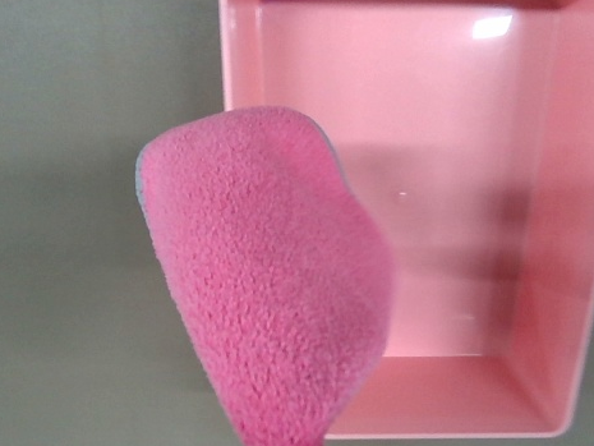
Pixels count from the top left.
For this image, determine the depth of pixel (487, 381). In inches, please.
15.9 inches.
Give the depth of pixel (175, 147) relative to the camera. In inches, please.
6.3 inches.
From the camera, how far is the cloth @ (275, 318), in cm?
12.7 centimeters.
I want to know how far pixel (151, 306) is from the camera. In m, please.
0.438 meters.
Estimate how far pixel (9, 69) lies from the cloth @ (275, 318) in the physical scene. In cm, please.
36.3 centimeters.
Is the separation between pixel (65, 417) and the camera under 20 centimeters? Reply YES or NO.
NO.
